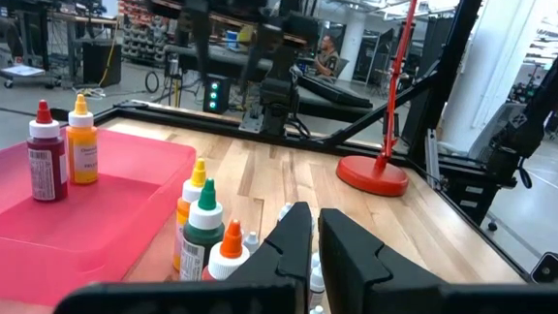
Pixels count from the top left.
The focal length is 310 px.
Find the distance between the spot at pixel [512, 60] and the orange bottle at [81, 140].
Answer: 4.021 m
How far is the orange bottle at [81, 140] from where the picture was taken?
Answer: 0.428 m
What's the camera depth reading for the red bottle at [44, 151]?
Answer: 0.379 m
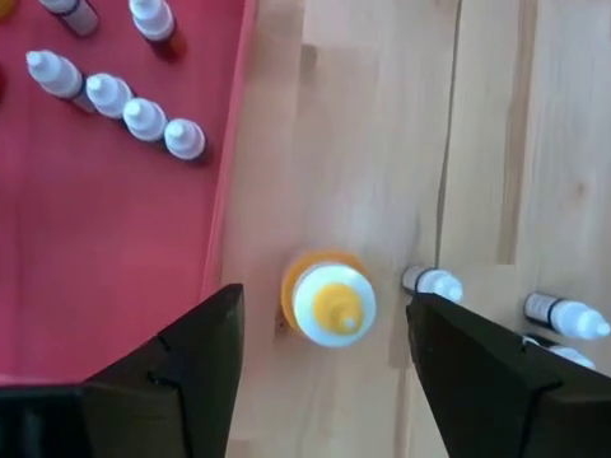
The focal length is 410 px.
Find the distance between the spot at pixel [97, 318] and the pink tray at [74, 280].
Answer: 0.024 m
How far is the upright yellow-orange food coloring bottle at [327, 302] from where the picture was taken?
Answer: 0.128 m
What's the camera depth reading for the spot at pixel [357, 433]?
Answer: 0.229 m
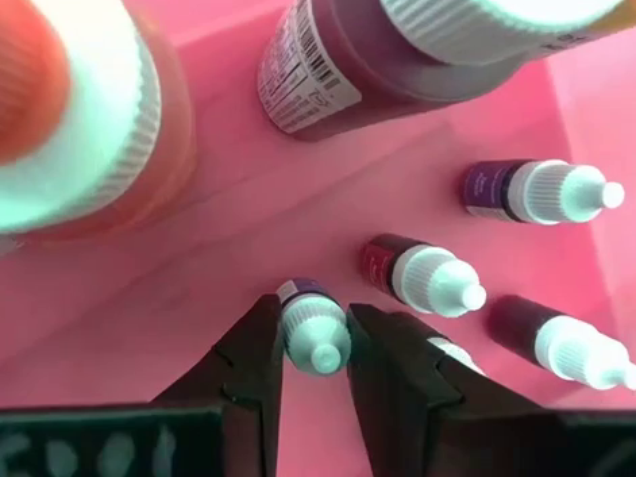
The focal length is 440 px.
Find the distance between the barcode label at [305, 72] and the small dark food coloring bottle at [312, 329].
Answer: 0.054 m
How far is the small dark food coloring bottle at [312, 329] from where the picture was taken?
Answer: 0.098 m
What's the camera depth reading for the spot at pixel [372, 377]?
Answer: 0.086 m
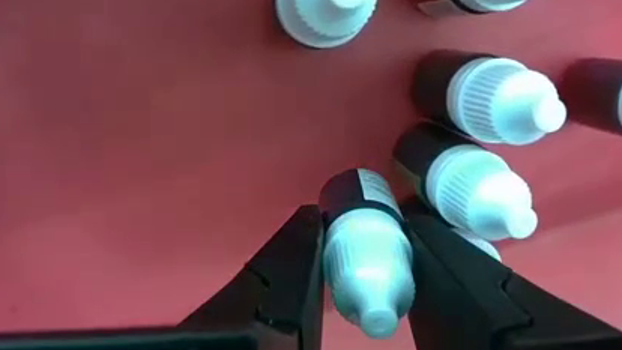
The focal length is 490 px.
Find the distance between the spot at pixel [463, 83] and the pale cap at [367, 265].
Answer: 0.043 m
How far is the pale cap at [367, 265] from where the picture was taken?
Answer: 0.085 m
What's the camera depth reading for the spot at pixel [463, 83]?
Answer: 0.099 m
